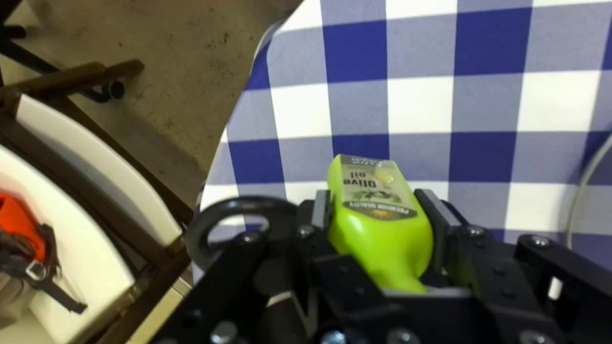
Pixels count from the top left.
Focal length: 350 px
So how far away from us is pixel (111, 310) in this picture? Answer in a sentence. Its depth is about 25.9 inches.
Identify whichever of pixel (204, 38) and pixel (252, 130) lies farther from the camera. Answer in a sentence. The more distant is pixel (204, 38).
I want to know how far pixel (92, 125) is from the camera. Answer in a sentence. The camera is 32.4 inches from pixel (92, 125).
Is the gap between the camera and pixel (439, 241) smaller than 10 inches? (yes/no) Yes
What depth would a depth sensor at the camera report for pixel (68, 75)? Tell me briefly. About 33.6 inches.
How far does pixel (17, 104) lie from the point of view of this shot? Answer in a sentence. That's 27.6 inches.
